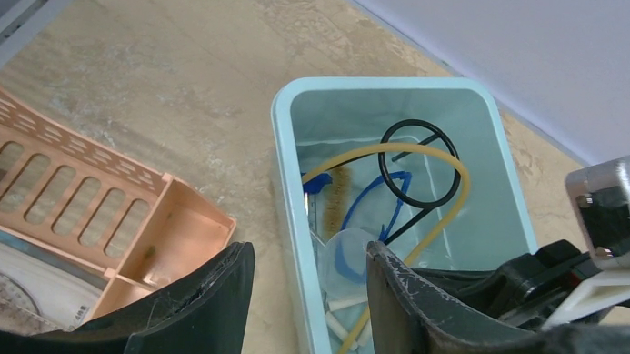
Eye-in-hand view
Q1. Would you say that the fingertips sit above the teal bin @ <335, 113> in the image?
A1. no

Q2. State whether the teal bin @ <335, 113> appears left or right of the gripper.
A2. right

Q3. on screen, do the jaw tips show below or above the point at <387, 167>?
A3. below

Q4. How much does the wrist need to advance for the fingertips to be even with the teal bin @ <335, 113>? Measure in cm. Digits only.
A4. 20.1

